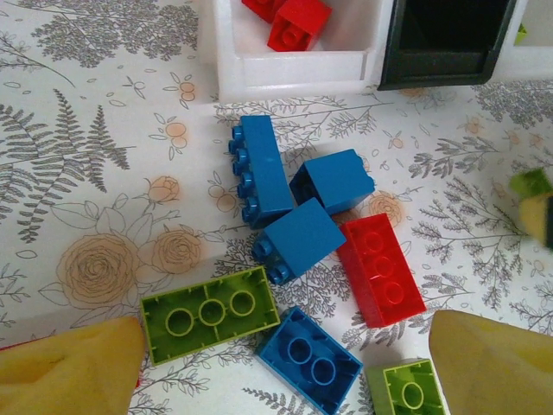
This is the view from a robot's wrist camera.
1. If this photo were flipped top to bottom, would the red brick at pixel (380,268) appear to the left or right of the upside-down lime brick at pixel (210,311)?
right
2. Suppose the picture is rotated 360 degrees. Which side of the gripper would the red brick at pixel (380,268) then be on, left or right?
right
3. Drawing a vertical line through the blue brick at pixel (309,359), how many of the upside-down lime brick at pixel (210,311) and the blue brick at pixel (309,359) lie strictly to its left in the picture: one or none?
one
